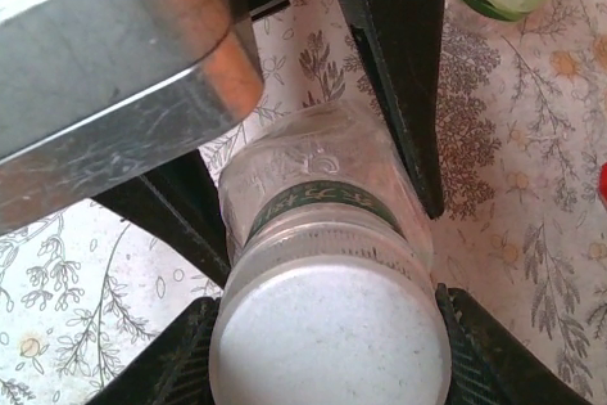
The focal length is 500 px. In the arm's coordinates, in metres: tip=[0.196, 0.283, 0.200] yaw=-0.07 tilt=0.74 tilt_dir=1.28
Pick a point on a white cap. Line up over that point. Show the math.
White cap: at (330, 360)
Going straight down, the gripper lands at: (326, 317)
Error right in the picture ≈ -0.003 m
Error up in the picture ≈ -0.005 m
Picture right, in the arm's axes = (cos(yaw), sin(yaw)) = (cos(-0.07), sin(-0.07)) = (0.998, -0.070)
Picture up, in the arm's axes = (-sin(yaw), cos(yaw)) = (0.070, 0.998)
Move = error right × picture right + error up × picture up = -0.003 × (0.998, -0.070) + (-0.005) × (0.070, 0.998) = (-0.003, -0.005) m
Target = tip + move = (0.196, 0.283) + (-0.003, -0.005) = (0.193, 0.278) m
Length of the move = √((-0.003)² + (-0.005)²) = 0.006 m
Already lined up (within 0.02 m)? 0.006 < 0.02, so yes
